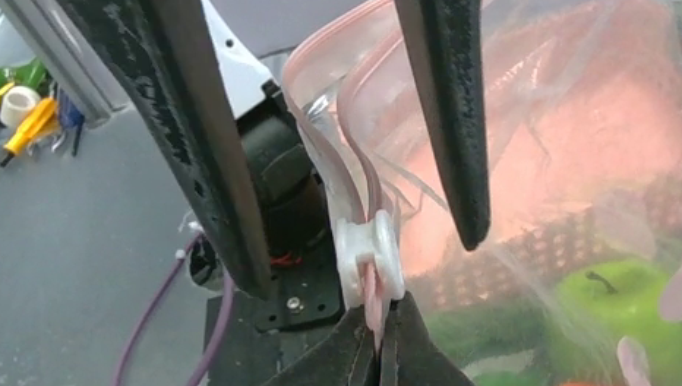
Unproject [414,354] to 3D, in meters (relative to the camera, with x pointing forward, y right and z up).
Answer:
(0.099, 0.012, -0.026)

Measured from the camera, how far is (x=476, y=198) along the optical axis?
0.381 ft

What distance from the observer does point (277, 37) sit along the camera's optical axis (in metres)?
0.774

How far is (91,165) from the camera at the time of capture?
731 millimetres

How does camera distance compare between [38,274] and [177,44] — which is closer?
[177,44]

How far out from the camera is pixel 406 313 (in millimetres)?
122

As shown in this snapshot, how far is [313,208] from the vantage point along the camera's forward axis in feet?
1.712

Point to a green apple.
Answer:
[611,309]

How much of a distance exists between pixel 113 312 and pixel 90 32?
1.680 ft

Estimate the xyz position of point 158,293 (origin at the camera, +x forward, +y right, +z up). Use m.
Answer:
(0.563, -0.155, -0.087)

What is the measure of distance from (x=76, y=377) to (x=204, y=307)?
4.47 inches

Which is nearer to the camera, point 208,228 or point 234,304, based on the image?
point 208,228

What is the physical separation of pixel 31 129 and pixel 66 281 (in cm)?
25.8

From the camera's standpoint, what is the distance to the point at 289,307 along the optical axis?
1.632 feet

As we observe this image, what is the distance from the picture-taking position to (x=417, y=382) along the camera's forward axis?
87 millimetres

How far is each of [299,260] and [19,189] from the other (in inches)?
15.17

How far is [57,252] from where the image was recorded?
2.124 feet

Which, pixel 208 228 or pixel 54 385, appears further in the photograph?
pixel 54 385
